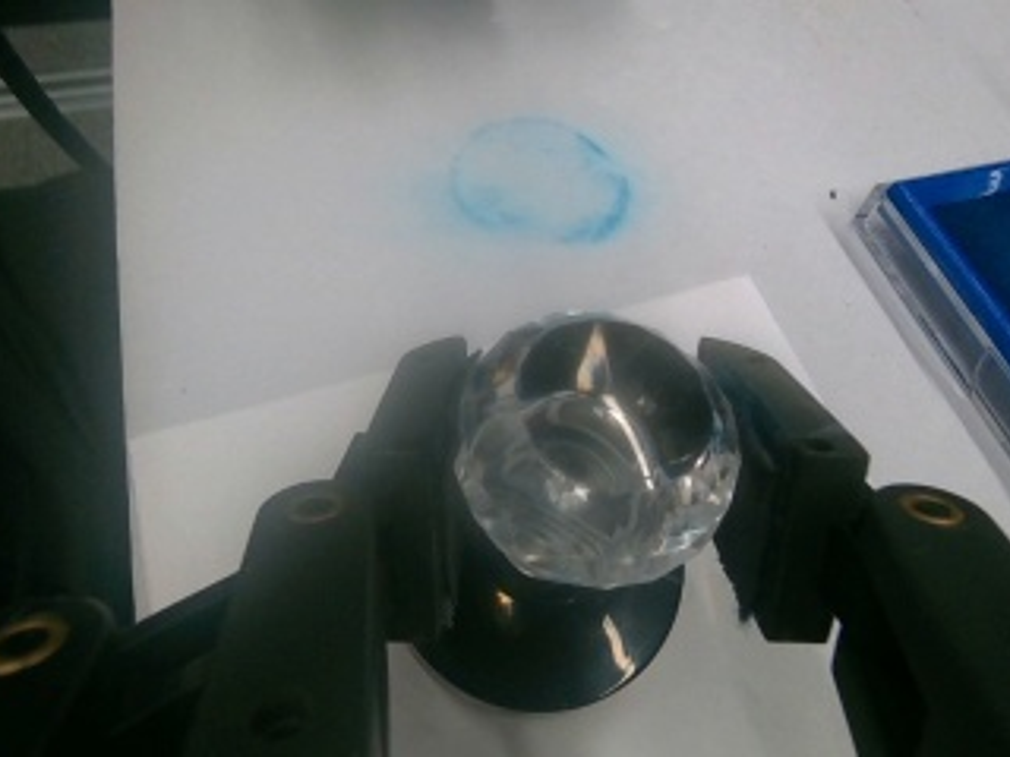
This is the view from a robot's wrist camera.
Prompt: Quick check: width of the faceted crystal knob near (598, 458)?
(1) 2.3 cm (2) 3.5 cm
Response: (2)

